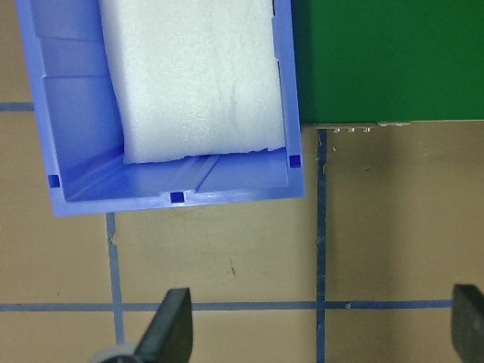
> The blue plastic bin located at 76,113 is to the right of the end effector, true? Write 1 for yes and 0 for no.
0
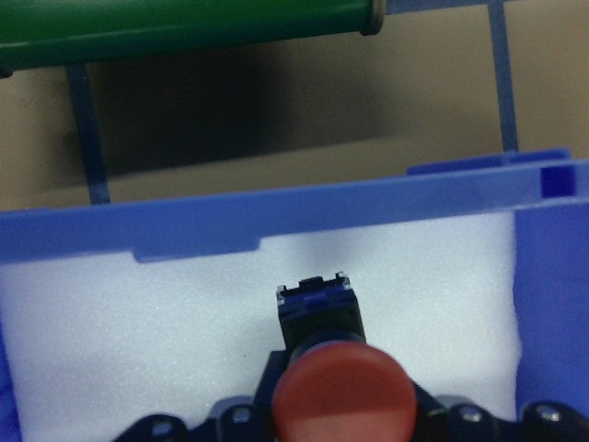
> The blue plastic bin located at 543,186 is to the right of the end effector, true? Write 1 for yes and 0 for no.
1
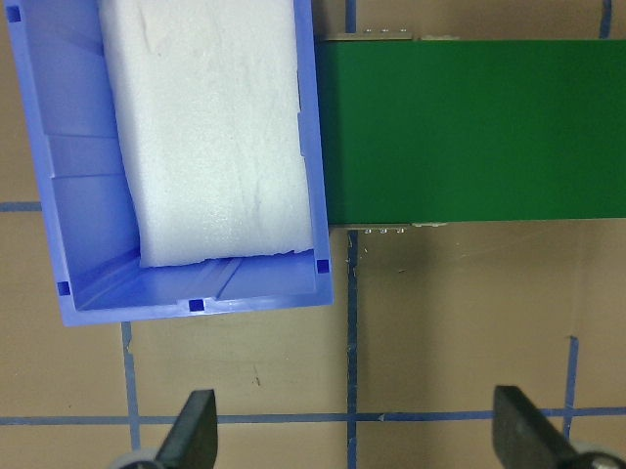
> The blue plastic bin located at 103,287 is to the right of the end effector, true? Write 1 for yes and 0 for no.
0
